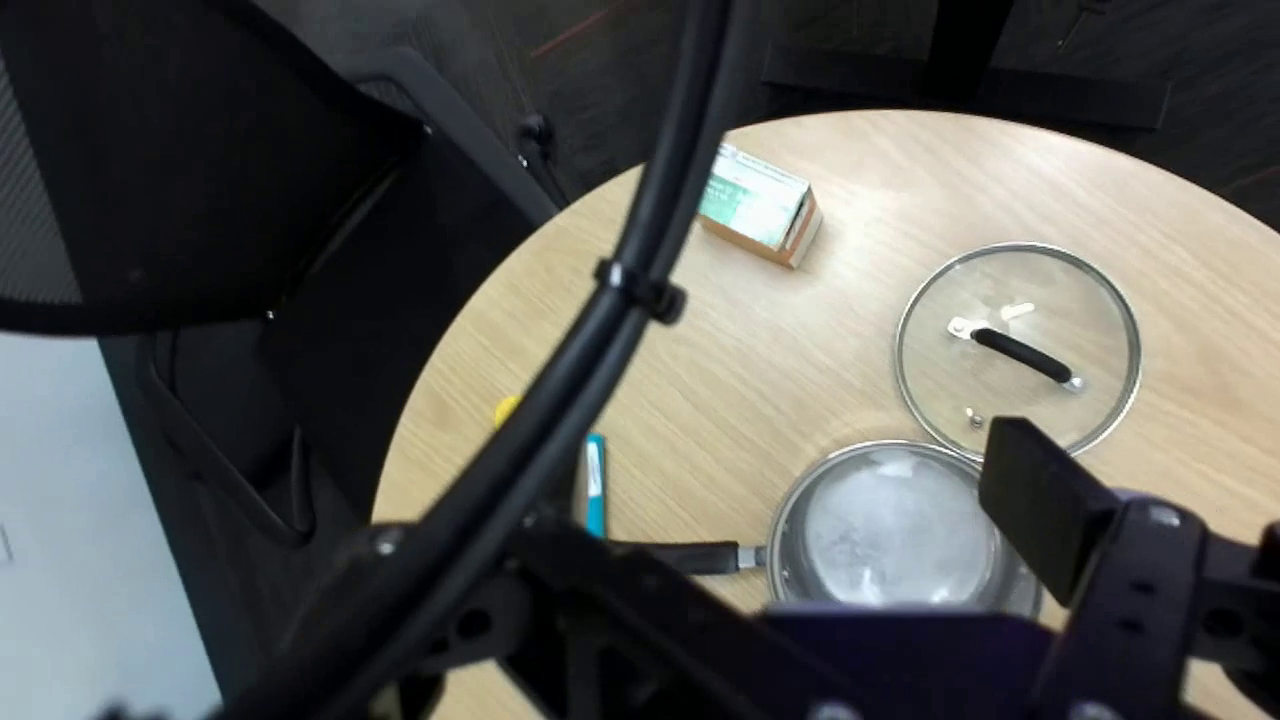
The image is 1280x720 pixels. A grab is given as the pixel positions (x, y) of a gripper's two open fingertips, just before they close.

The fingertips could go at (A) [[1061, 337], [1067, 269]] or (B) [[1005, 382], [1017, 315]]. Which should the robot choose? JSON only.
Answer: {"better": "B", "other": "misses"}

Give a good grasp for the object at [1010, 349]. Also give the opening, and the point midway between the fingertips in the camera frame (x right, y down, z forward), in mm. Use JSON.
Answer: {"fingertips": [[1007, 373], [1032, 333]], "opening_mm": 34, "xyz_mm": [278, -6, 546]}

